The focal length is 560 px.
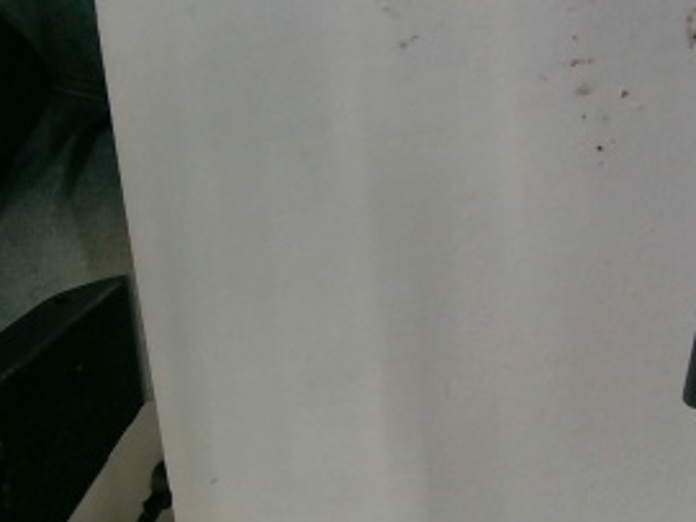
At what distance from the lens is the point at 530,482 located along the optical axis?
0.216 m

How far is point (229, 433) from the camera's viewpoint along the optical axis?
23.0 centimetres

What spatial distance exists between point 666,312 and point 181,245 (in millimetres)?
190

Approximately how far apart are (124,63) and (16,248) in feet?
0.503

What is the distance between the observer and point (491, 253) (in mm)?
213

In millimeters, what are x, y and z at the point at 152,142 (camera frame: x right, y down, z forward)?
(-79, -48, 228)

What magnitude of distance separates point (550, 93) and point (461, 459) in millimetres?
144

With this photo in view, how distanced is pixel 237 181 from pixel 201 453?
113 millimetres

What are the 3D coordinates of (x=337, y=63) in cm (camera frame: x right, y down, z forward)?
(-0.4, -7.7, 21.6)

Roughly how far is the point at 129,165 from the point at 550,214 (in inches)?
6.62

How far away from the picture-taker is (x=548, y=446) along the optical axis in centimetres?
21.4

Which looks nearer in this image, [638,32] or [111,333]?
[111,333]

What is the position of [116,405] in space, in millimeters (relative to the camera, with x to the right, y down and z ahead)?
(-37, 23, 90)

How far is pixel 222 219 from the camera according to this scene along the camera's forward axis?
226mm

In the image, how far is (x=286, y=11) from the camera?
0.218 metres

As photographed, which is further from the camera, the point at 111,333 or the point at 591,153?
the point at 591,153

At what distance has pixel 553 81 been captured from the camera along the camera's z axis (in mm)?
206

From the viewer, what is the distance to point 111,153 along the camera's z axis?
352 millimetres

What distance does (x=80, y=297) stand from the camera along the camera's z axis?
3.42 inches

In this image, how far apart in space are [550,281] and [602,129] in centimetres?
5.9
